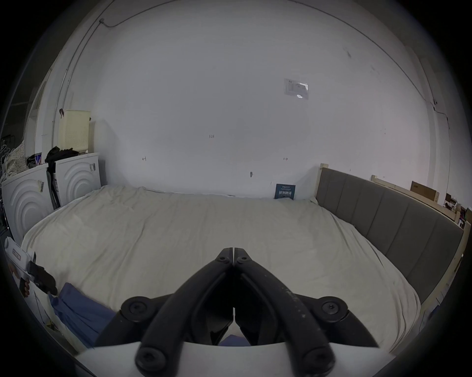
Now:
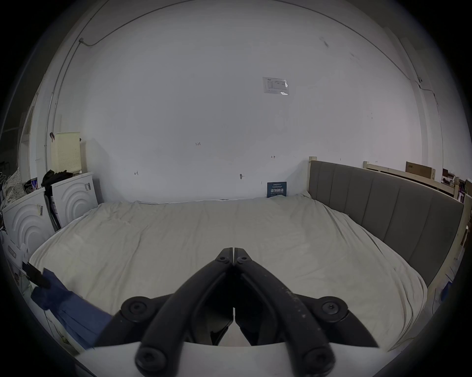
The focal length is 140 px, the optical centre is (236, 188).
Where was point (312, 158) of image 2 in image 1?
[323, 165]
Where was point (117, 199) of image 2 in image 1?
[121, 183]
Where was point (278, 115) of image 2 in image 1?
[295, 118]
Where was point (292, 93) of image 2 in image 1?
[311, 99]
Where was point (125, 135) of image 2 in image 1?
[137, 119]
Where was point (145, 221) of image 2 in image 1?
[149, 208]
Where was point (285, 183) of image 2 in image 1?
[293, 187]
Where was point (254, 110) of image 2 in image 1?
[272, 110]
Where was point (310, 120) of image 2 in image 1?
[326, 127]
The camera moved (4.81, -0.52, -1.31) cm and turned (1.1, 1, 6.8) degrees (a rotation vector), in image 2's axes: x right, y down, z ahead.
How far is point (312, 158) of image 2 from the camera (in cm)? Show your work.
Match in image 1: (323, 165)
Lens distortion: too large to triangulate
Depth ~ 104.6 cm
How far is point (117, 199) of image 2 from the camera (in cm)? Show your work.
Match in image 1: (121, 183)
Lens distortion: too large to triangulate
Depth ~ 115.3 cm
